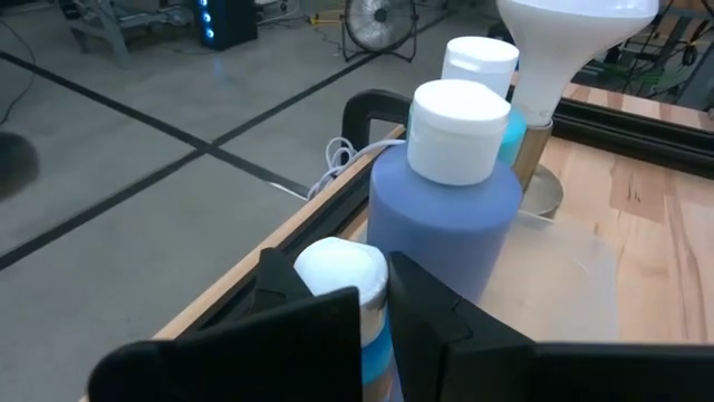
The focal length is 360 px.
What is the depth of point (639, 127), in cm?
40.7
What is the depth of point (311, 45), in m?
3.127
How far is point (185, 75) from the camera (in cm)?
261.1
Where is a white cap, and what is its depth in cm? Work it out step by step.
Position in the image: (480, 57)
Endpoints: (446, 52), (512, 72)
Size in the image = sqrt((512 - 446)**2 + (72 - 52)**2) = 69 px
Actual size ~ 2.6 cm
Distance from the camera = focal length * actual size / size in the image = 360 * 2.6 / 69 = 13.6 cm
